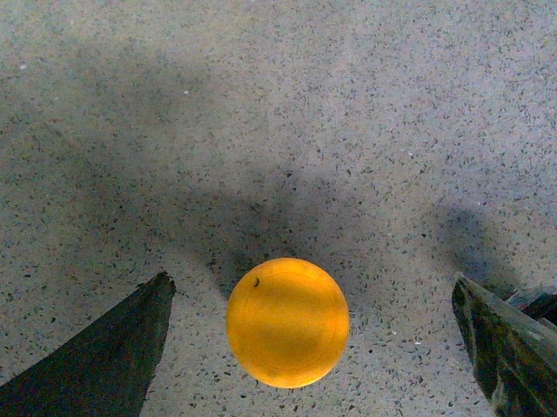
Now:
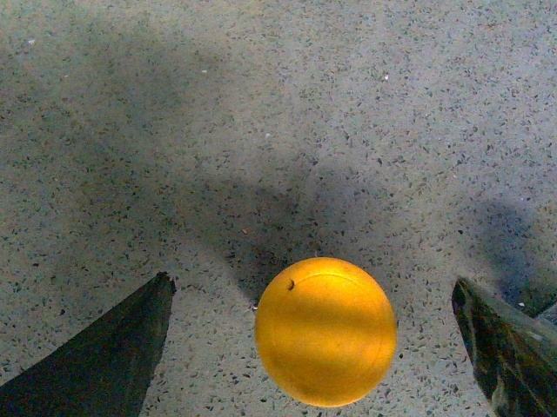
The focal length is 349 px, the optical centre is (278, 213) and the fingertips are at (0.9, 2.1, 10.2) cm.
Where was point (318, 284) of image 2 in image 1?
[280, 281]
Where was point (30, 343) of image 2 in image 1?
[21, 350]
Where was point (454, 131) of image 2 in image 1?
[417, 143]
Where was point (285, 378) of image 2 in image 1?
[252, 363]
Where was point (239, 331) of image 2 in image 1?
[220, 332]
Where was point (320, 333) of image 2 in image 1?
[282, 323]
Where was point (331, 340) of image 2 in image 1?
[291, 328]
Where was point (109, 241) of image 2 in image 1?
[97, 252]
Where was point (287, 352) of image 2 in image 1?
[254, 341]
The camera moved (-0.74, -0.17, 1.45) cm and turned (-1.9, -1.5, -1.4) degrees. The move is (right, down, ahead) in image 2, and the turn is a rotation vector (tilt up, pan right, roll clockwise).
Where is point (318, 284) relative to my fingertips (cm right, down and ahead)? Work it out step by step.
Same point in image 1: (280, 281)
Lens distortion: small
Without the rotation = (280, 281) rotated by (1.9, 1.5, 1.4) degrees = (288, 269)
Parallax in x = 288 - 318 = -30 px
Pixels from centre = 288 - 278 = 10 px
Depth = (focal length * move right - pixels from centre * move ahead) / parallax = (349 * (-0.74) - 10 * 1.45) / (-30) = (-258.26 - 14.5) / (-30) = -272.76 / (-30) = 9.1 cm
Right of the camera = (x - centre x) * depth / focal length = (318 - 278) * 9.1 / 349 = 1.0 cm
Down from the camera = (y - centre y) * depth / focal length = (284 - 213) * 9.1 / 349 = 1.9 cm
Offset = (right, down, depth) - fingertips = (1.0, 1.9, 9.1) - (0.9, 2.1, 10.2) = (0.1, -0.2, -1.1) cm
Between the fingers? yes
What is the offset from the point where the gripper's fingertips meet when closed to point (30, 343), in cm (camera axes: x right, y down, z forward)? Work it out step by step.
Same point in image 1: (21, 350)
Lens distortion: small
Without the rotation = (21, 350) rotated by (1.9, 1.5, 1.4) degrees = (35, 328)
Parallax in y = 328 - 343 = -15 px
Pixels from centre = 328 - 213 = 115 px
Depth = (focal length * move down - pixels from centre * move ahead) / parallax = (349 * (-0.17) - 115 * 1.45) / (-15) = (-59.33 - 166.75) / (-15) = -226.08 / (-15) = 15.1 cm
Right of the camera: about -10.9 cm
Down from the camera: about 5.7 cm
Offset = (right, down, depth) - fingertips = (-10.9, 5.7, 15.1) - (0.9, 2.1, 10.2) = (-11.8, 3.6, 4.9) cm
Between the fingers? no
